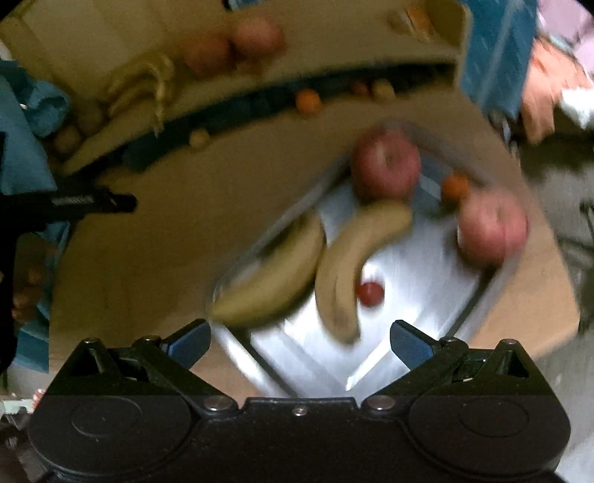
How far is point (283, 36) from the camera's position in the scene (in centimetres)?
27.8

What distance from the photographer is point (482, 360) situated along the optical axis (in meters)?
0.07

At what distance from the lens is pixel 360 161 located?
0.24 metres

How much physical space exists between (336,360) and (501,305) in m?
0.17

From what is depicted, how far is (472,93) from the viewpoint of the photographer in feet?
1.33

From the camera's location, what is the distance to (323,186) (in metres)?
0.28

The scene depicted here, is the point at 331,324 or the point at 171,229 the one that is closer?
the point at 331,324

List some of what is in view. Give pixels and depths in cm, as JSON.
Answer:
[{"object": "metal tray", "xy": [419, 293], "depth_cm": 23.2}, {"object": "small red fruit", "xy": [370, 293], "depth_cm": 22.3}]

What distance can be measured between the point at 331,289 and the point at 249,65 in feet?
1.00

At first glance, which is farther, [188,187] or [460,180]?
[188,187]

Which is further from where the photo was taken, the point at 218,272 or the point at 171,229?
the point at 171,229

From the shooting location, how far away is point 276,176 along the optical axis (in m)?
0.31

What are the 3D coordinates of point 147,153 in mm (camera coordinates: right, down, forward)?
(-226, -151, 345)

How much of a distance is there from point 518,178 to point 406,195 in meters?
0.17

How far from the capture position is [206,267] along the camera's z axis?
0.932 feet

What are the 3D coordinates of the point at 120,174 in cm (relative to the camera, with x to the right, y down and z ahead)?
(-30.0, -13.7, 37.9)

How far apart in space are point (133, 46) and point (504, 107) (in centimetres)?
68.4

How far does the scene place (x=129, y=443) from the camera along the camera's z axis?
0.118 ft
